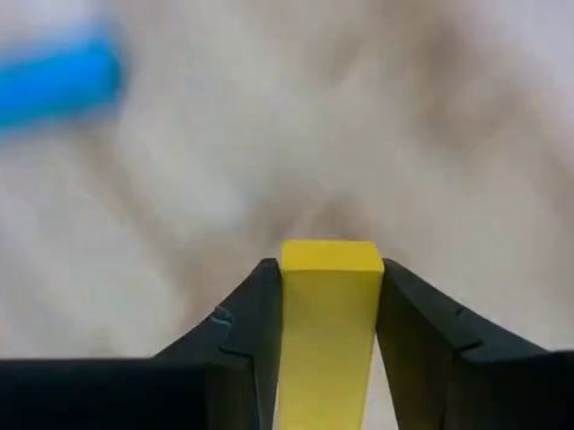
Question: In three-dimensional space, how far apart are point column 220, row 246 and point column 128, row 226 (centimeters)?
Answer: roughly 4.5 cm

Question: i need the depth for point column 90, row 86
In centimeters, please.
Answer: roughly 17.2 cm

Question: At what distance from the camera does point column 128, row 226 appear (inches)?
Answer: roughly 7.3 in

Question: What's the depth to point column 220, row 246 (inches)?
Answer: roughly 7.3 in

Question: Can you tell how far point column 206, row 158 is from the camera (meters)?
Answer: roughly 0.184 m

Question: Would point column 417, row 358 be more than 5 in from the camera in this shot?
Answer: no

